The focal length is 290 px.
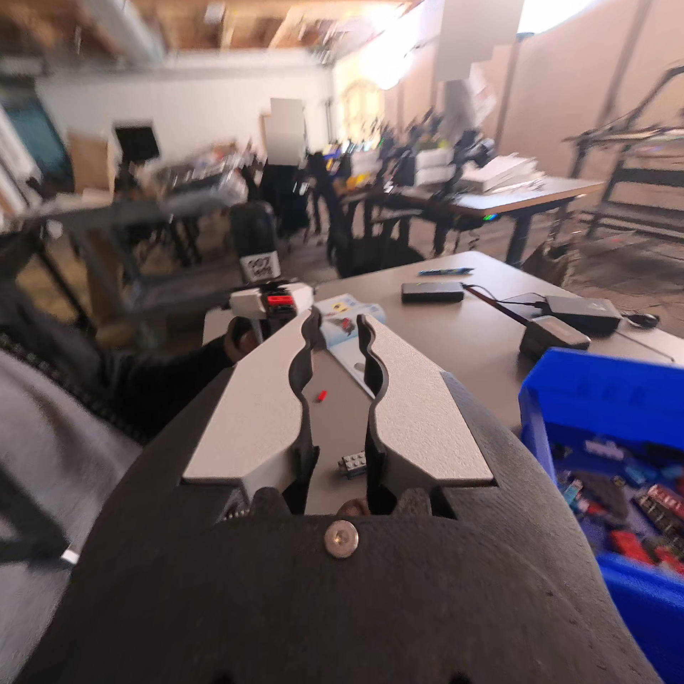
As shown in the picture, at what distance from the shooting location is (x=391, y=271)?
0.780m

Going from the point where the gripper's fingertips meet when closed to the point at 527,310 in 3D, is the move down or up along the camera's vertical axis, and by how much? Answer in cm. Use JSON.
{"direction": "up", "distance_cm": 4.8}

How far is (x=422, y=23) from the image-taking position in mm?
4652

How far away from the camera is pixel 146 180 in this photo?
1588 millimetres

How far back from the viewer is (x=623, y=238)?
3.019 meters

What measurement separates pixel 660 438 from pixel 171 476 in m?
0.471

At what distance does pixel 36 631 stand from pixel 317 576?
0.905 feet

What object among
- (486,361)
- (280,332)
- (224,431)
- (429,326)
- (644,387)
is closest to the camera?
(224,431)

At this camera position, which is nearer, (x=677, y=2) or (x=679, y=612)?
(x=679, y=612)

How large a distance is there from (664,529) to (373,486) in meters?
0.257

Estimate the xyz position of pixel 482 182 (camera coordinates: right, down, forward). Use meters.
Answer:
(0.694, -0.785, 1.416)

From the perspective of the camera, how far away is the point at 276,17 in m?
4.988

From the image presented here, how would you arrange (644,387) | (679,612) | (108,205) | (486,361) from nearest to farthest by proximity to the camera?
(679,612) < (644,387) < (486,361) < (108,205)

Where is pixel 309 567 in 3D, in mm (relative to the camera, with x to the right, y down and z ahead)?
(-5, 37, 47)

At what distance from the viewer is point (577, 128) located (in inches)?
127.20

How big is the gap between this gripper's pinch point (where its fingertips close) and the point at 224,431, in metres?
0.092

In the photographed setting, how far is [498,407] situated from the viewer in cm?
38.7

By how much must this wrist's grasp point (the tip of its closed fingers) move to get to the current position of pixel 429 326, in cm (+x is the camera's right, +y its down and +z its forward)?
(17.1, -1.6, 40.2)

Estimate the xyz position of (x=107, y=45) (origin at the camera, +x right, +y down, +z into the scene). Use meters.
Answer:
(-3.757, -4.749, 4.589)

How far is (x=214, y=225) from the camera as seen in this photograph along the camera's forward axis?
4.942m

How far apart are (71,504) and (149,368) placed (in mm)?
189

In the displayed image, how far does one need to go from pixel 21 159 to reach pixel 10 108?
2.893ft

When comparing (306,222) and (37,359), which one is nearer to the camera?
(37,359)

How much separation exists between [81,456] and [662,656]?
44.7cm

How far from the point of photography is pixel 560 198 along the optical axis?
4.311ft

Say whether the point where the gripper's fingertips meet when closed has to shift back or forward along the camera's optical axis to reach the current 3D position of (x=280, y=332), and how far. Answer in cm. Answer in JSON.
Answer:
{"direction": "back", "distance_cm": 3.9}

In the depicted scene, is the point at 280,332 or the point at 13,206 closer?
the point at 280,332
